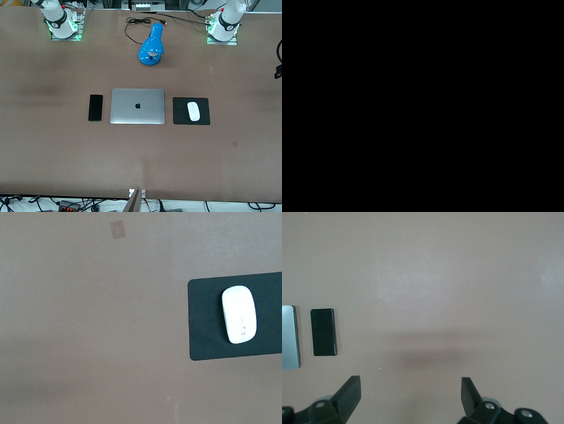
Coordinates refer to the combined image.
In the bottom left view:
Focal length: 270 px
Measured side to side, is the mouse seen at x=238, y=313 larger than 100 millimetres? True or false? False
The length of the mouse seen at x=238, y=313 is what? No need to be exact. Maybe 11 centimetres.
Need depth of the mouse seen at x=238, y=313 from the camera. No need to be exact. 52 centimetres or so.
